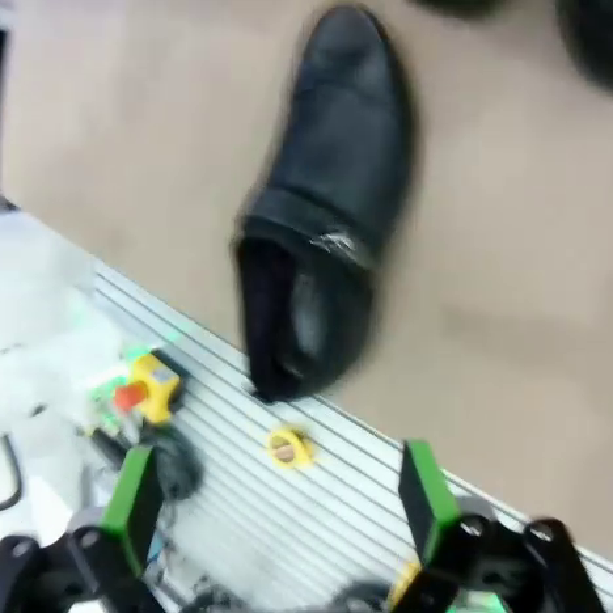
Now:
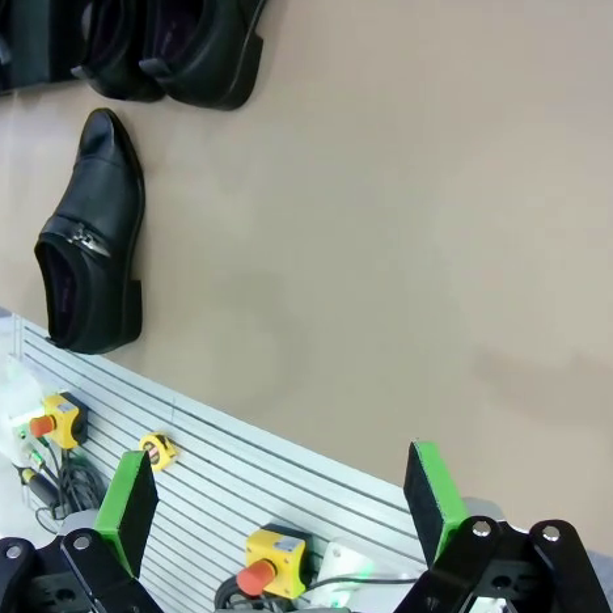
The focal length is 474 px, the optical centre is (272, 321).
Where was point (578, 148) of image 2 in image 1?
out of view
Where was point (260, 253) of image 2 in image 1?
[609, 320]
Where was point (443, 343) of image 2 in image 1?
out of view
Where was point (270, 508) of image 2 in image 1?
hidden
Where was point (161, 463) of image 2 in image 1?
[296, 461]
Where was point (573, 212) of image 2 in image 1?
out of view
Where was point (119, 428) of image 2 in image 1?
[234, 407]
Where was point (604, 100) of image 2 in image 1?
out of view
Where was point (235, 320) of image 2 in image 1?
[541, 392]
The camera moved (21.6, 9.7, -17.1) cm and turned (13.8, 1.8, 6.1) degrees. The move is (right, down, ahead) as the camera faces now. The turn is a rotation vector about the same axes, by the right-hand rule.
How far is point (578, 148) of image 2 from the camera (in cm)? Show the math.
In image 1: out of view, so can't triangulate
Depth ≈ 26.2 cm
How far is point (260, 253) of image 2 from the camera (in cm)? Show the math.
In image 1: (609, 320)
Lens distortion: too large to triangulate
Depth ≈ 41.8 cm
